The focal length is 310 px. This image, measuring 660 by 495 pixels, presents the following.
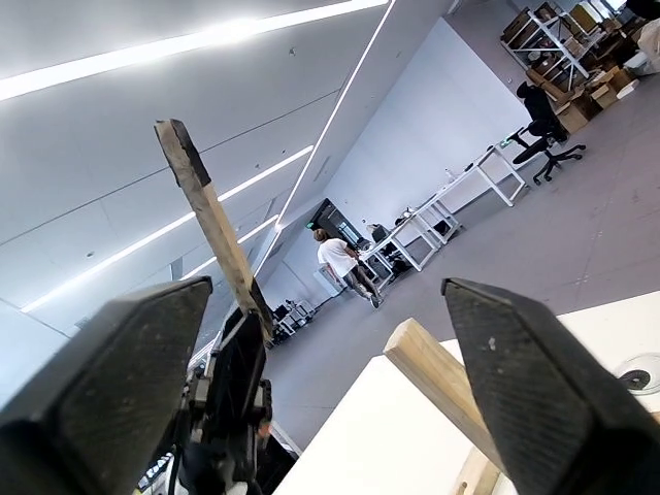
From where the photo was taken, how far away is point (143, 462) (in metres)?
0.066

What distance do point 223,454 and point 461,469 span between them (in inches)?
11.78

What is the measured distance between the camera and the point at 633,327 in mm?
368

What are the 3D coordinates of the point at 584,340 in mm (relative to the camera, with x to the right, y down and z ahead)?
(334, 99, 408)

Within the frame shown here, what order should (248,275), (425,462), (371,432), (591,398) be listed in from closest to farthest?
(591,398) → (248,275) → (425,462) → (371,432)

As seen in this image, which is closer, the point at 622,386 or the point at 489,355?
the point at 622,386

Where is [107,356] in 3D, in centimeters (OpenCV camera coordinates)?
(-4.1, 1.7, 5.7)

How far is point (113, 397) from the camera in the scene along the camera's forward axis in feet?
0.191

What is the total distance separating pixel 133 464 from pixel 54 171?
8.424ft

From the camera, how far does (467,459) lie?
1.213ft

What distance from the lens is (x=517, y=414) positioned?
6.4cm

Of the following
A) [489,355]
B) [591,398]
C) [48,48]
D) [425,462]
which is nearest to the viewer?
[591,398]

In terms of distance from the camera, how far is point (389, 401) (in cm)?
66.1

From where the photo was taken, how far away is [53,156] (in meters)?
1.852

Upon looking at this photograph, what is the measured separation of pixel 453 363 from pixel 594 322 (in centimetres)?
31.3

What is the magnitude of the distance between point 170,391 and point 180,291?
0.025 m

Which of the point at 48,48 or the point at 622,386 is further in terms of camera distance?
the point at 48,48

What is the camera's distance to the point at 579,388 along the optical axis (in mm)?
50

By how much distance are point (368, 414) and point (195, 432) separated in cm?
55.8

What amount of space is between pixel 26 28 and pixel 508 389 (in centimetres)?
214.6

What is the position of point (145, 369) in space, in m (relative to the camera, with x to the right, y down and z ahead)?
(-0.039, 0.023, 0.068)

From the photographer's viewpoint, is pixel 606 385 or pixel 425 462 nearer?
pixel 606 385

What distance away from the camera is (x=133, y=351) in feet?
0.211
